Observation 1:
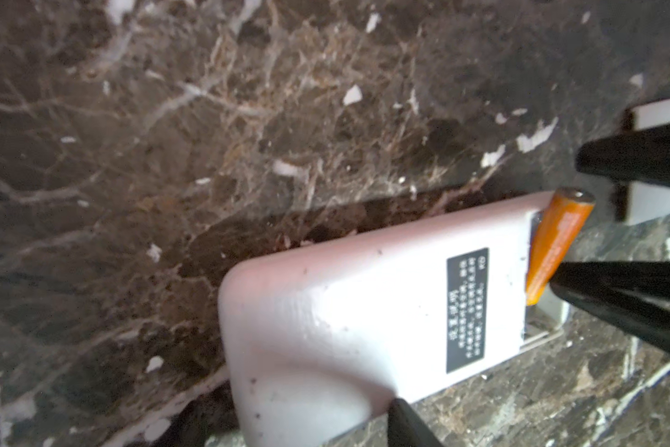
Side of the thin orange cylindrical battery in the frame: right.
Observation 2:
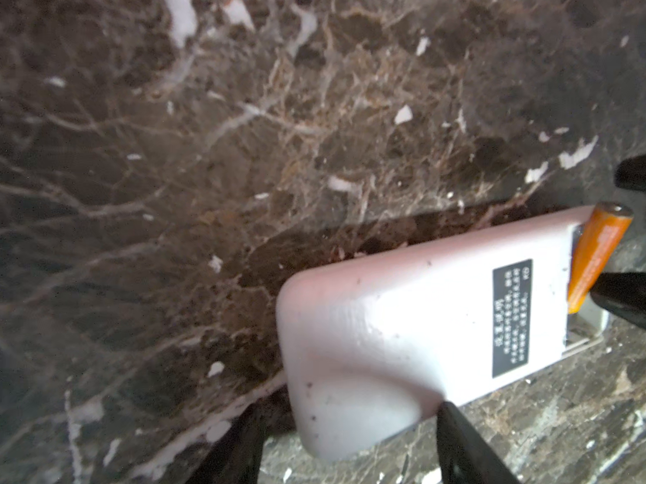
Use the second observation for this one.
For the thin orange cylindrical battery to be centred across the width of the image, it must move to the left.
